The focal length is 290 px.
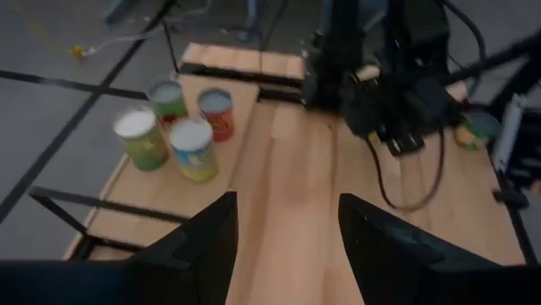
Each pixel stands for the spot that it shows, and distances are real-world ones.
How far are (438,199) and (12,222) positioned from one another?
5.876 ft

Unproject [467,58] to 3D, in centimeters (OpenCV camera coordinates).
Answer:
(158.1, -75.4, 232.7)

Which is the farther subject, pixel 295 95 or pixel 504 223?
pixel 295 95

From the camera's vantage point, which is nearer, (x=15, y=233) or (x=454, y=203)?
(x=454, y=203)

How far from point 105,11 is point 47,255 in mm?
2213

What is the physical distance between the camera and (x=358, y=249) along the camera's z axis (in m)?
0.090

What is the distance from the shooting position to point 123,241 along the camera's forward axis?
0.442 metres

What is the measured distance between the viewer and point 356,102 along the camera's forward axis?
52.3cm

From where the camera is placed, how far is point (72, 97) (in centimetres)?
191.6

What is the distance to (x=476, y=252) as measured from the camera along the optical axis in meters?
0.499

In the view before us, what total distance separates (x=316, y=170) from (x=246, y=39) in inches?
79.25

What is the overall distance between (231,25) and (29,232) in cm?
201.3

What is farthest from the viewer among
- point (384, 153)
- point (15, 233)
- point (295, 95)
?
point (15, 233)

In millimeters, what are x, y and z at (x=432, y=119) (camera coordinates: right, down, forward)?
(220, -45, 394)

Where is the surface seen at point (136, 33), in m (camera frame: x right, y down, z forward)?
(-1.111, -0.985, 2.392)

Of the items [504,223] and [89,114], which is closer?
[504,223]

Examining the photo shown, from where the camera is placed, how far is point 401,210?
54.3 centimetres

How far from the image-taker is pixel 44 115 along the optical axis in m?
1.807

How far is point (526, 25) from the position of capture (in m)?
2.615

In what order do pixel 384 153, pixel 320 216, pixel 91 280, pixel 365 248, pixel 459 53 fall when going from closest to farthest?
pixel 91 280 < pixel 365 248 < pixel 320 216 < pixel 384 153 < pixel 459 53

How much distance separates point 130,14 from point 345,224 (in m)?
3.037

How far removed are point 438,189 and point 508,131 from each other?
201mm

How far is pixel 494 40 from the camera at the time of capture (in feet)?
8.078
